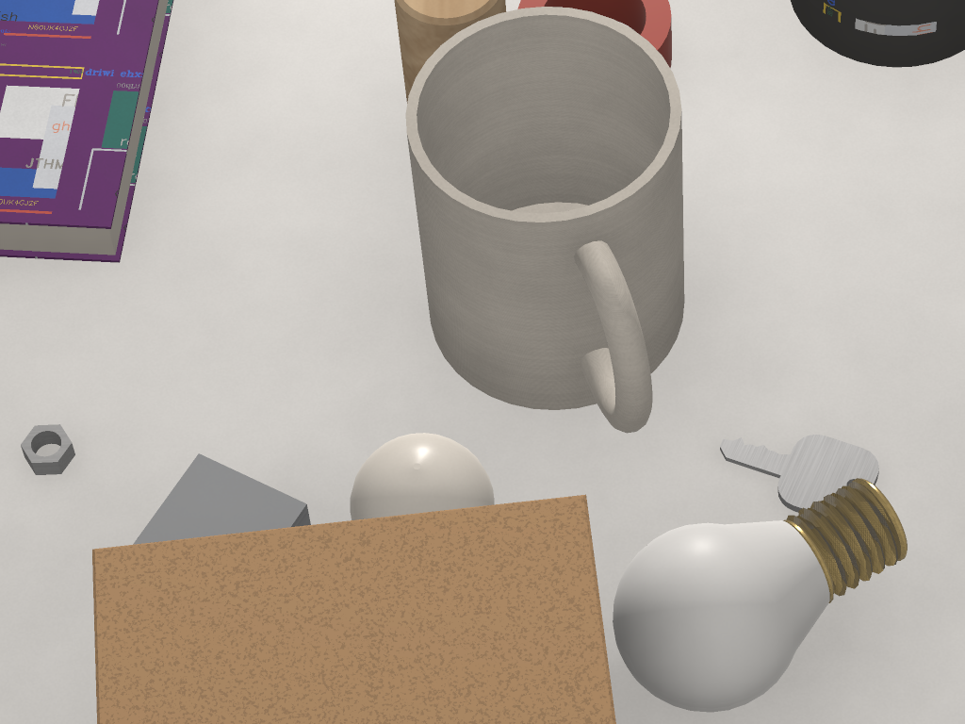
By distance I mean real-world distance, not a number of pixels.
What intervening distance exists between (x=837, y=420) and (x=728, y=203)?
8.4 cm

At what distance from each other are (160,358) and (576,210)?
155 millimetres

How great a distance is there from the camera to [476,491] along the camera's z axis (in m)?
0.887

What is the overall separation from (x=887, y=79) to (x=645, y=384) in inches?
6.96

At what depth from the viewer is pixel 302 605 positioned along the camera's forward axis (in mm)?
807

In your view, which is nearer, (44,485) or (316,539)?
(316,539)

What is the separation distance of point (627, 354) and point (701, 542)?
54mm

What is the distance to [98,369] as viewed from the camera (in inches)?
37.66

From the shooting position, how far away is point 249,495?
887 millimetres

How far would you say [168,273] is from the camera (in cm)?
97.5

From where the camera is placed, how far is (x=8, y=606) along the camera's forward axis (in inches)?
35.92

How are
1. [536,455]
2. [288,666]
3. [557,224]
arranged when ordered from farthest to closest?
[536,455]
[557,224]
[288,666]

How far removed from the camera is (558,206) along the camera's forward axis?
975 millimetres

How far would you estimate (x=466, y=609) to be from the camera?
2.635 ft

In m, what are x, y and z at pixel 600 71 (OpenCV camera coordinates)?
(0.033, -0.082, 0.920)

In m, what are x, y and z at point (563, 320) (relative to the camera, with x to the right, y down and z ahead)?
(0.022, -0.012, 0.902)
